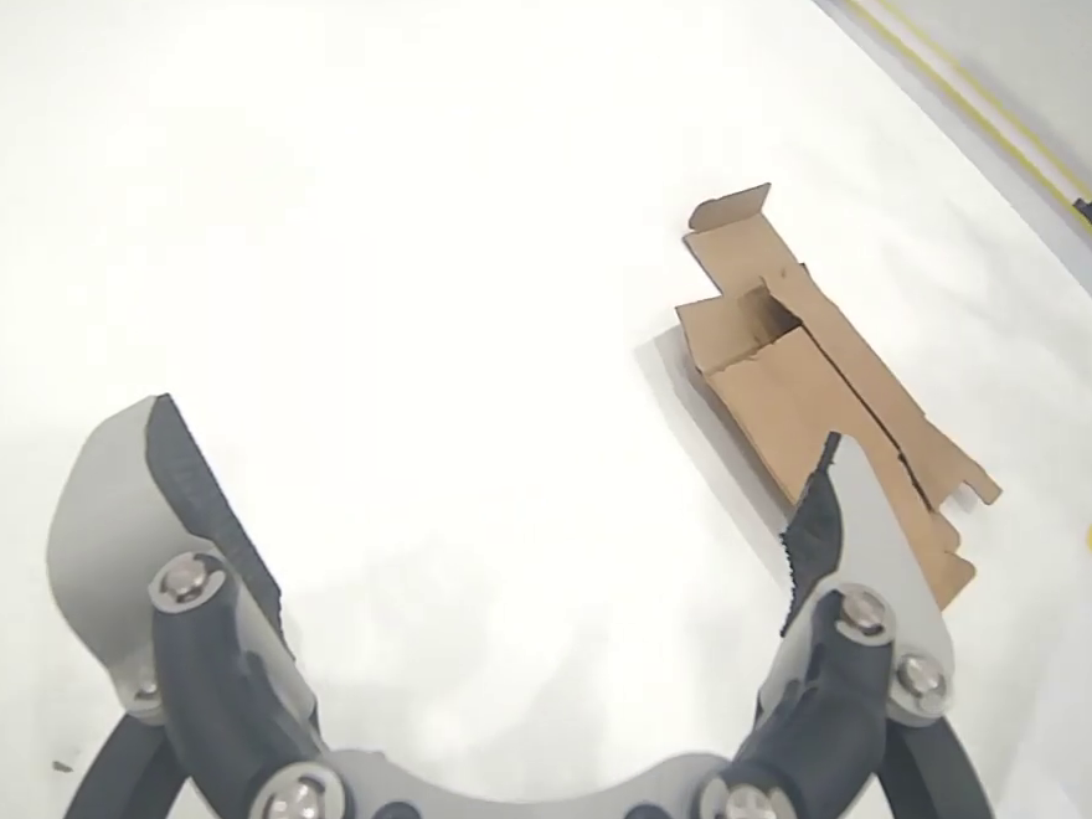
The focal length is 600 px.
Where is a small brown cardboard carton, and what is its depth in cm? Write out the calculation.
Position in the image: (803, 356)
Edge pixels: (689, 226), (964, 586)
Apparent span = sqrt((964 - 689)^2 + (586 - 226)^2) = 453 px
Physical span ≈ 22.8 cm
Distance from the camera = focal length * physical span / apparent span = 600 * 22.8 / 453 = 30.2 cm
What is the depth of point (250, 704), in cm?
6.7
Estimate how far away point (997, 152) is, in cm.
235.1
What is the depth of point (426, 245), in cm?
26.9
